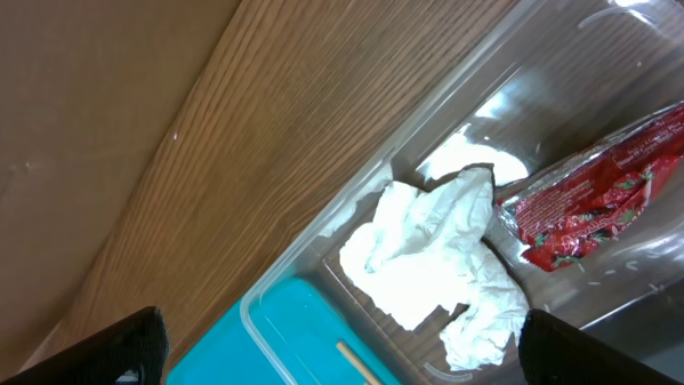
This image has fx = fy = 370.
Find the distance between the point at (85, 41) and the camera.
Approximately 24.2 centimeters.
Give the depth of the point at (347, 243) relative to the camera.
About 31.0 centimeters.
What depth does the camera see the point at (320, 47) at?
Around 29.0 centimeters.
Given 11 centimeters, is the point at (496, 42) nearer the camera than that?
No.
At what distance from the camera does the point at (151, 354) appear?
8.8 centimeters or so.
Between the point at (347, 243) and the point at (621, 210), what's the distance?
They're about 18.7 centimeters apart.
